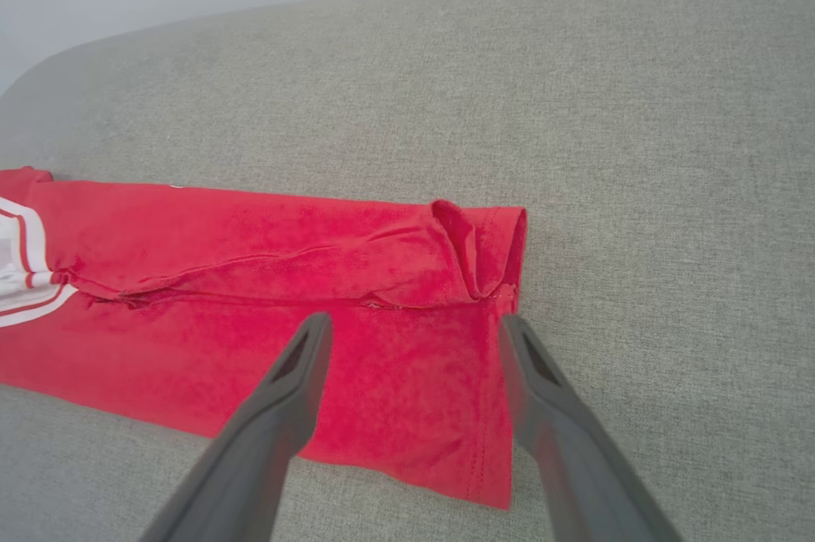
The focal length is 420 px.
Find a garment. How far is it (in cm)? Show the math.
Pixel: (249, 262)
Edges: (191, 432), (216, 189)
Size in pixels = √((216 - 191)² + (432 - 189)²) = 244 px
Physical size ≈ 14.9 cm
Distance = focal length × physical size / size in pixels = 420 × 14.9 / 244 = 25.6 cm
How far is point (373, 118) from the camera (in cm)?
28.1
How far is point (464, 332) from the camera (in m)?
0.196
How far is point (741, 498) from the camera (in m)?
0.153
